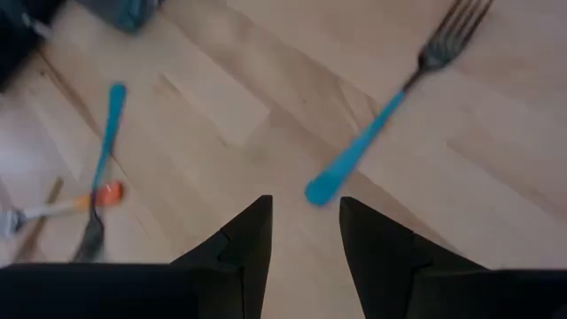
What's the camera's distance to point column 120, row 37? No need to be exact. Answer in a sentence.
It's 32 centimeters away.

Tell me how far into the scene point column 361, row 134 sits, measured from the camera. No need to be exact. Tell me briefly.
Looks like 20 centimeters.

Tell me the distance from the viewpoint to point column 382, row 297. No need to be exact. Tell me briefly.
7 centimeters or so.

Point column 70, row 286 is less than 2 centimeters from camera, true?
nope

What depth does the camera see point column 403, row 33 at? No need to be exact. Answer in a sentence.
It's roughly 21 centimeters from the lens.

